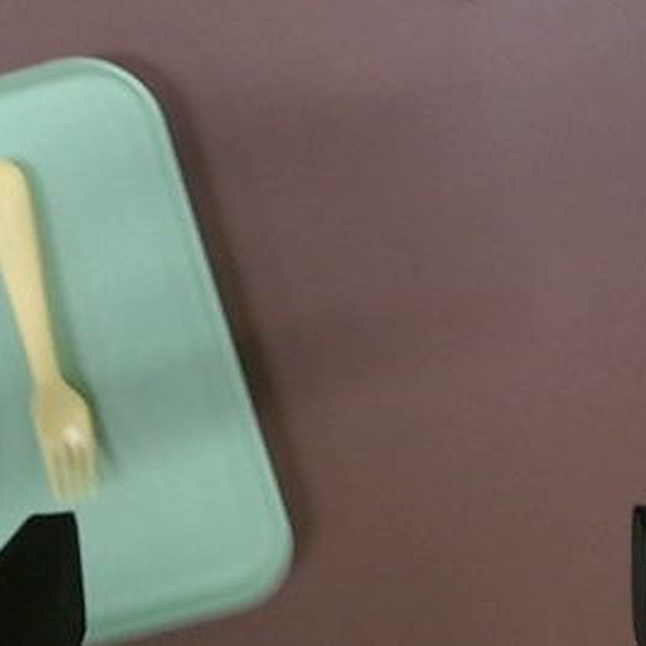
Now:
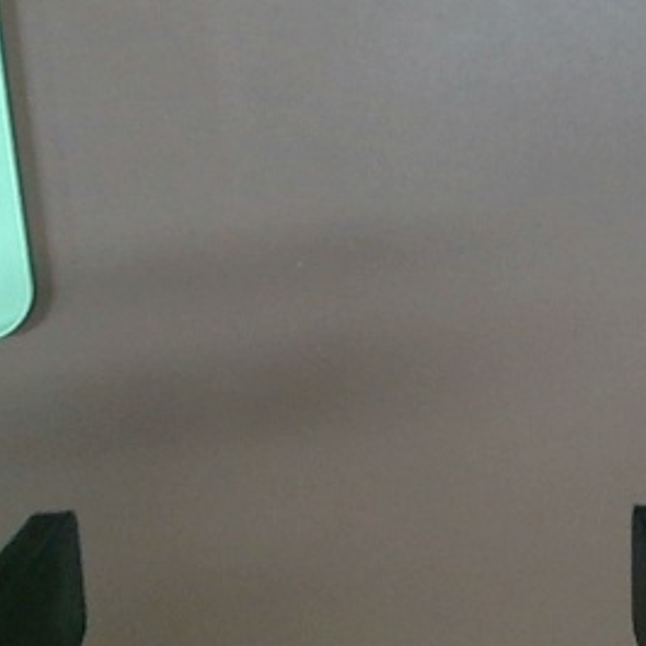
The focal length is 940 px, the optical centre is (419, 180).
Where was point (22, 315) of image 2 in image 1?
[282, 558]
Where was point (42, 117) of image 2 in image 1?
[260, 278]
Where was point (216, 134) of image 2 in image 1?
[518, 259]
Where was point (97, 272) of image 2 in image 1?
[373, 478]
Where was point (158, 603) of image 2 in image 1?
out of view
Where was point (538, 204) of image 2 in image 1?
out of view
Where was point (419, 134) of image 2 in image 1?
out of view
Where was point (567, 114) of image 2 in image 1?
out of view
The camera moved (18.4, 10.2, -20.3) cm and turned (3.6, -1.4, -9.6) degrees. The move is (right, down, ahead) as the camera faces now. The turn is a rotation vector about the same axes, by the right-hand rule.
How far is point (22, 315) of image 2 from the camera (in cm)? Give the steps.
In image 1: (282, 558)
Lens distortion: small
With the camera's turn undone = (282, 558) rotated by (-3.6, 1.4, 9.6) degrees = (234, 599)
Shift in y = 599 - 315 = 284 px
Pixels from centre = 599 - 180 = 419 px
Depth = (focal length × move down - pixels from centre × move ahead) / shift = (940 × 10.2 - 419 × (-20.3)) / 284 = (9588 - (-8505.7)) / 284 = 18093.7 / 284 = 63.7 cm
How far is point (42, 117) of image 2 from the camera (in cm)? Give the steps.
In image 1: (260, 278)
Lens distortion: small
With the camera's turn undone = (260, 278) rotated by (-3.6, 1.4, 9.6) degrees = (263, 311)
Shift in x = 263 - 42 = 221 px
Pixels from centre = 263 - 419 = -156 px
Depth = (focal length × move right - pixels from centre × move ahead) / shift = (940 × 18.4 - (-156) × (-20.3)) / 221 = (17296 - 3166.8) / 221 = 14129.2 / 221 = 63.9 cm
